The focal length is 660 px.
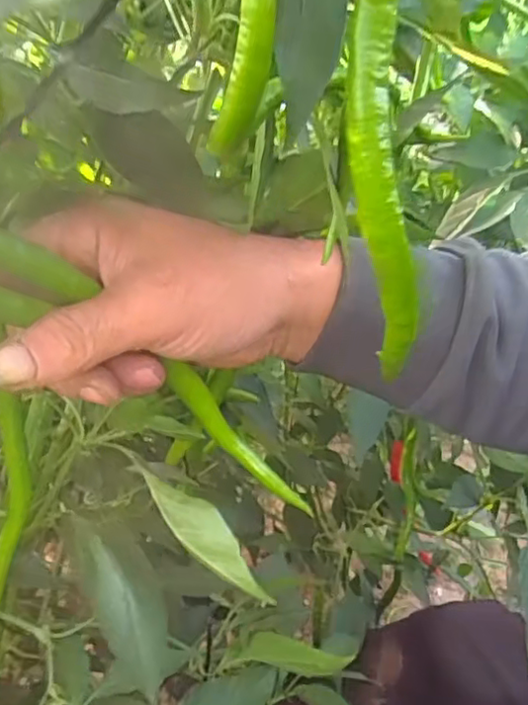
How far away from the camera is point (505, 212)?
0.42m

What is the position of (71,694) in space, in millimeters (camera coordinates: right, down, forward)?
(-101, 179, 324)

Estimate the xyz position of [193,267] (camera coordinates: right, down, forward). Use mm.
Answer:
(-28, -32, 263)

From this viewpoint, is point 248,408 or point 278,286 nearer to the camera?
point 278,286

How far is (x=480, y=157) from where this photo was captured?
0.45 metres

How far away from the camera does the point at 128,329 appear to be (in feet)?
0.80

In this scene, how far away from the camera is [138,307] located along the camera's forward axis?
24.7cm

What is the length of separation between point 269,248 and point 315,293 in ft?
0.09

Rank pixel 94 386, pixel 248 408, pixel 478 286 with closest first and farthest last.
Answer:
pixel 94 386
pixel 478 286
pixel 248 408

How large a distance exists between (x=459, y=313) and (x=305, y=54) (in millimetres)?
169

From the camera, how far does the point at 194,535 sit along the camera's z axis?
0.28 m

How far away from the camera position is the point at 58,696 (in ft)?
1.04

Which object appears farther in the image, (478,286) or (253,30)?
(478,286)

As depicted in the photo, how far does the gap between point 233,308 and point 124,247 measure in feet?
0.16

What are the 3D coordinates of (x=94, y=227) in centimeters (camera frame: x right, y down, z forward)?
(-6.7, -4.8, 26.7)

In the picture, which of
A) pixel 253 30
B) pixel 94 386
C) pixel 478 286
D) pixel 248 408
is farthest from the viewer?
pixel 248 408

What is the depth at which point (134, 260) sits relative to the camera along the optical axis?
0.859 ft

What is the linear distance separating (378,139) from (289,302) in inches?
4.60

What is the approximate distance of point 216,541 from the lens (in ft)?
0.92

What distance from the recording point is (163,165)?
29.9cm

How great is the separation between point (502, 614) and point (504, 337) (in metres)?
0.31

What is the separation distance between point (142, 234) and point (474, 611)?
0.43m
